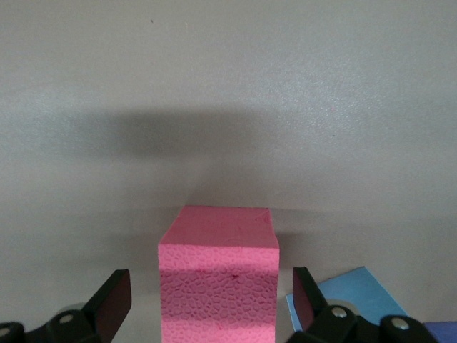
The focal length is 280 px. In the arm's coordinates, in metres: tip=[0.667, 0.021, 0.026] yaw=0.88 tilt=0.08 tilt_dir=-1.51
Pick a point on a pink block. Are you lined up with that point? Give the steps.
Pink block: pixel (219, 251)
Going straight down, the gripper lands at: (212, 273)
Error right in the image ≈ 0.008 m
Error up in the image ≈ 0.027 m
Image right, in the arm's axes = (cos(yaw), sin(yaw)) = (cos(0.88), sin(0.88)) = (0.637, 0.771)
Image up, in the arm's axes = (-sin(yaw), cos(yaw)) = (-0.771, 0.637)
Move = error right × image right + error up × image up = 0.008 × (0.637, 0.771) + 0.027 × (-0.771, 0.637) = (-0.016, 0.023) m
Target = tip + move = (0.667, 0.021) + (-0.016, 0.023) = (0.651, 0.044) m
Length of the move = √((-0.016)² + 0.023²) = 0.028 m
Lined up (within 0.02 m)? 0.028 ≥ 0.02, so no
